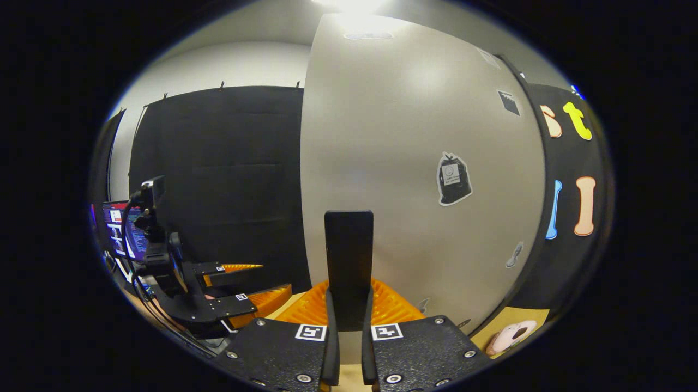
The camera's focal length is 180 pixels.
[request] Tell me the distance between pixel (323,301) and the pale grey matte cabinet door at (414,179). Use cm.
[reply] 13.1 cm.
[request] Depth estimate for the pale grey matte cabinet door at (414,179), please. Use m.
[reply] 0.146 m.
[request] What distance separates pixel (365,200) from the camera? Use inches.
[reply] 6.5 in.
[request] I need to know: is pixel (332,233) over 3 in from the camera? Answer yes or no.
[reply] Yes.
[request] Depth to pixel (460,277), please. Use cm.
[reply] 12.4 cm.
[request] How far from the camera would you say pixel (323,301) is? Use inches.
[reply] 3.8 in.
